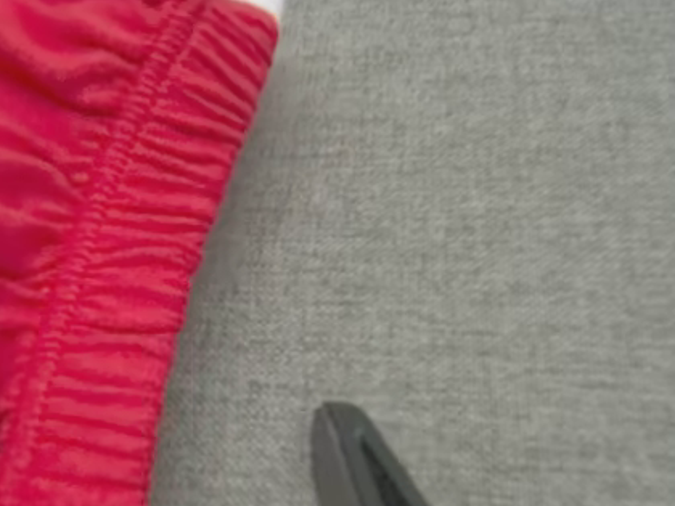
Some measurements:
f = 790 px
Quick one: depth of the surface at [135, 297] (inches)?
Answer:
4 in.
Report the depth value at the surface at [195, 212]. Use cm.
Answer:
11 cm.
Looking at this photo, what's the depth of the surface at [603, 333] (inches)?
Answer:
4 in.
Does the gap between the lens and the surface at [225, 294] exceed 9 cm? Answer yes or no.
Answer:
Yes.
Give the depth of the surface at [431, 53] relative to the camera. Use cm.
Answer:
16 cm.
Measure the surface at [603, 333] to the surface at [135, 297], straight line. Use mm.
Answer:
61 mm.
